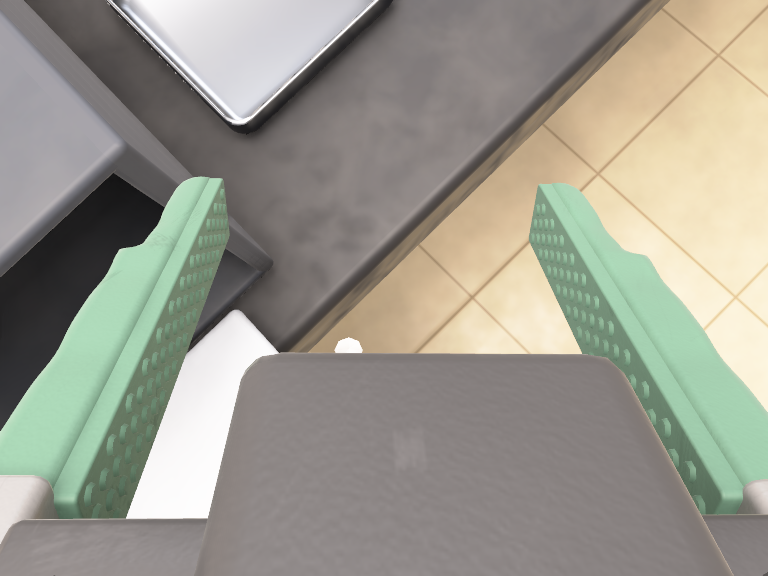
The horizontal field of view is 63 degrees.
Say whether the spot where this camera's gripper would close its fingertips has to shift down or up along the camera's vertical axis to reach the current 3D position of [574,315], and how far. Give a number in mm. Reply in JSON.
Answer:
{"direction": "down", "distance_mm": 27}

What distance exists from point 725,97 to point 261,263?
1.117m

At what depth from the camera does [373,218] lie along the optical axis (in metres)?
0.359

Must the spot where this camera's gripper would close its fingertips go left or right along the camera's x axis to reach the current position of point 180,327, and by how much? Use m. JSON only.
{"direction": "left", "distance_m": 0.039}

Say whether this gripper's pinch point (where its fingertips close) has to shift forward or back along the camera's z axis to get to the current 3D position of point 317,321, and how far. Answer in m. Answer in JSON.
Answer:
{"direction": "forward", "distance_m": 0.190}

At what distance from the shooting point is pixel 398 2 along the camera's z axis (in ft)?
1.241

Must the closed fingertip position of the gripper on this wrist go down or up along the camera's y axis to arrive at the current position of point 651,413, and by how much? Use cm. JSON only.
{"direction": "down", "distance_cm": 4.1}

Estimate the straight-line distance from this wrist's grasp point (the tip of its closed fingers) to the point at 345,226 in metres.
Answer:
0.194

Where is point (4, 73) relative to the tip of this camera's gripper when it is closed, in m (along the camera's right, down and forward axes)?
(-0.112, -0.043, 0.020)

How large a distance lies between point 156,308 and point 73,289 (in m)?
0.280

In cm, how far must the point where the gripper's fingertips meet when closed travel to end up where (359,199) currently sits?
19.7

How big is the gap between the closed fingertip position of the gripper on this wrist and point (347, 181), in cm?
20.1

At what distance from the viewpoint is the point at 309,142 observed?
0.369m

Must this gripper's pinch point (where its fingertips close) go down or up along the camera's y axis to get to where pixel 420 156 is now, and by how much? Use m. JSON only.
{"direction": "up", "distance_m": 0.055}

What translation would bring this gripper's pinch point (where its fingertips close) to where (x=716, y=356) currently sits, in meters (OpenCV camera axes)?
(0.056, 0.032, -0.063)

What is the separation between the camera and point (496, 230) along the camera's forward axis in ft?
3.757

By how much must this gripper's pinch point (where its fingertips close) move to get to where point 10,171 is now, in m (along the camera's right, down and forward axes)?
(-0.107, -0.013, 0.015)

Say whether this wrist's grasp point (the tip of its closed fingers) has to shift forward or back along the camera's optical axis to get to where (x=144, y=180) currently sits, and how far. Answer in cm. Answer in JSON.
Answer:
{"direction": "forward", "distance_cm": 3.4}

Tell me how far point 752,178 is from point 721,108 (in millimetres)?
140

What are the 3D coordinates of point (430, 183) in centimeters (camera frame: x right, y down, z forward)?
(2.6, -5.9, 36.0)
